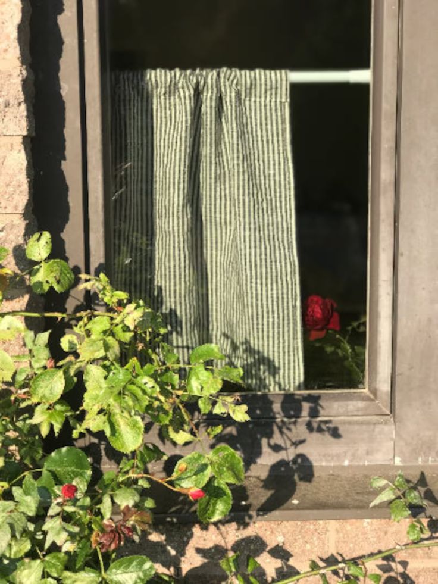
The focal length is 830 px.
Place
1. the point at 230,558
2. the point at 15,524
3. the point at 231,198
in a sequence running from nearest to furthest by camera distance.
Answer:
the point at 15,524, the point at 230,558, the point at 231,198

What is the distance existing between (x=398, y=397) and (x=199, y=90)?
3.37 feet

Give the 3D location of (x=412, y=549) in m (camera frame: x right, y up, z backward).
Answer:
(0.51, -0.68, -2.19)

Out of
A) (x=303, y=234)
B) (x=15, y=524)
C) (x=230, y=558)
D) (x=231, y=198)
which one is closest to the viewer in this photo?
(x=15, y=524)

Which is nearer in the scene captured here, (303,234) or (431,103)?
(431,103)

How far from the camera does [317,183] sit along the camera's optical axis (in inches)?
267

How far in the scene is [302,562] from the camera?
217cm

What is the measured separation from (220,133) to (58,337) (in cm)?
75

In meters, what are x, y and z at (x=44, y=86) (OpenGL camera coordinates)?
(-0.44, 0.52, -2.11)

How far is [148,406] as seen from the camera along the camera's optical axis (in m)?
1.94

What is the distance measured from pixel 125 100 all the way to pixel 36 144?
1.14 ft

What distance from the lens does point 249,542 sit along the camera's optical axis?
216 centimetres

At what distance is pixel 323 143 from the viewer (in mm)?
6465

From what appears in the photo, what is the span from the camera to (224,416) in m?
2.14

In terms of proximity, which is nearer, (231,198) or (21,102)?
(21,102)

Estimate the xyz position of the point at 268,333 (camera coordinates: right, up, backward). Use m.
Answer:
(0.15, -0.12, -2.42)

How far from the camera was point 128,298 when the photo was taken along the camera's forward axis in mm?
2367

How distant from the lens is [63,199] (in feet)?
7.03

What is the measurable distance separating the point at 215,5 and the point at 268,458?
165 inches

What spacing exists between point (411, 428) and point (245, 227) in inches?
28.8

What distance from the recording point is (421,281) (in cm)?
223

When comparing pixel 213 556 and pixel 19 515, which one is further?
pixel 213 556

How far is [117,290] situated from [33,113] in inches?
20.0
